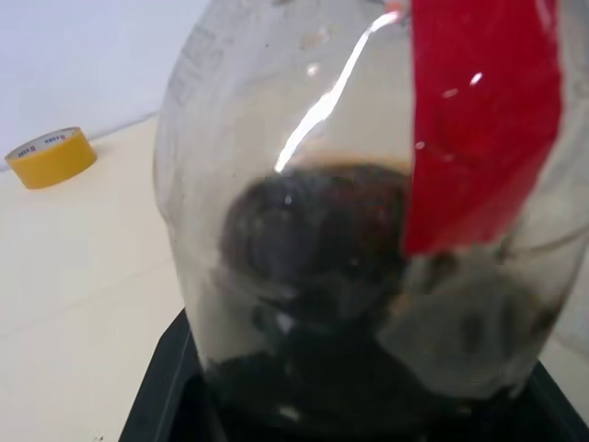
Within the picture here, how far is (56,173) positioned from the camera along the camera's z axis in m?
0.46

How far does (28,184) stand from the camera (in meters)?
0.46

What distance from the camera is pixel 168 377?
6.4cm

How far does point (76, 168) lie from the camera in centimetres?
46.9
